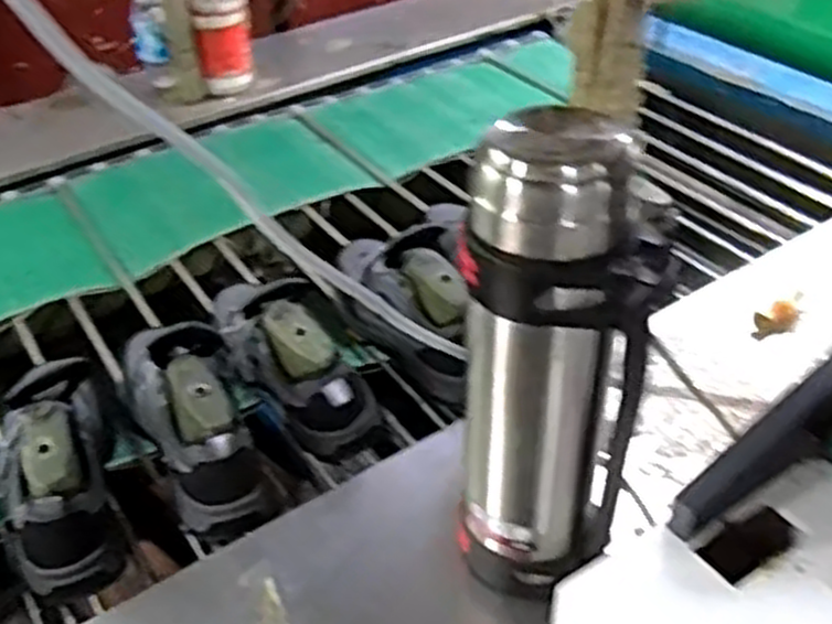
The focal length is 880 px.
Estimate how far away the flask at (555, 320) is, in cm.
64.3
